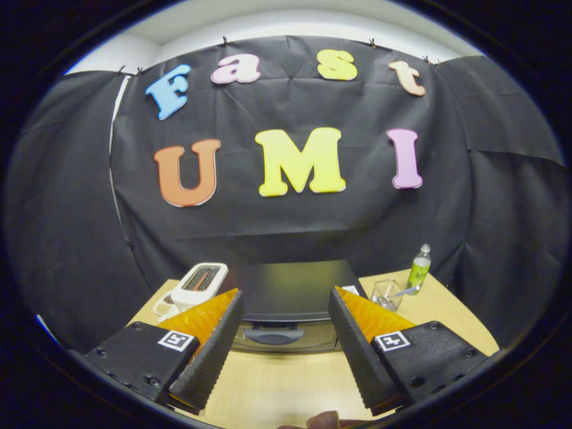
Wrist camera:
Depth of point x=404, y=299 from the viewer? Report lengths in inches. Point x=404, y=299 sits 19.2 inches from the camera.
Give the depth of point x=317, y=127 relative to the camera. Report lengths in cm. The depth of point x=317, y=127 is 71.0 centimetres.
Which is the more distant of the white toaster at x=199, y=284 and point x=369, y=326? Between the white toaster at x=199, y=284 and point x=369, y=326, the greater distance from the camera belongs to the white toaster at x=199, y=284.
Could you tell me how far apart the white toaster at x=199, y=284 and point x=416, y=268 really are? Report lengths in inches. The direct distance between the white toaster at x=199, y=284 and point x=416, y=268 works out to 24.5 inches.
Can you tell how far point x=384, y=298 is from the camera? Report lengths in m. Seen from the camera, point x=384, y=298 lies at a depth of 0.418 metres.
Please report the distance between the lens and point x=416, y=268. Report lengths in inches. From the viewpoint of this photo, point x=416, y=268 is 18.3 inches away.
